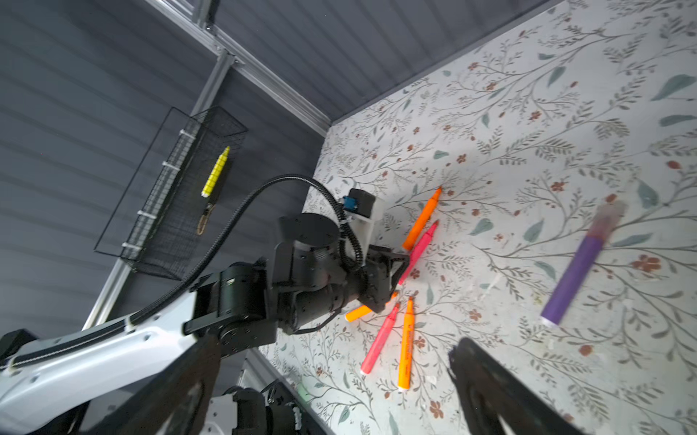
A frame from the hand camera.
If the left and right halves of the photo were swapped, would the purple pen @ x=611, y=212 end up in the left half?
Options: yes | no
yes
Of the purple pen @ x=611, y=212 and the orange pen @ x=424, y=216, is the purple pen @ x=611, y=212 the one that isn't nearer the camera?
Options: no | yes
no
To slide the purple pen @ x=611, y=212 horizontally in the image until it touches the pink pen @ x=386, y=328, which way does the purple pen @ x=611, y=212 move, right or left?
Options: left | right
left
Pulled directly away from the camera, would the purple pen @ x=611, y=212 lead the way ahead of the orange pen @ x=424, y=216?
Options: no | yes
no
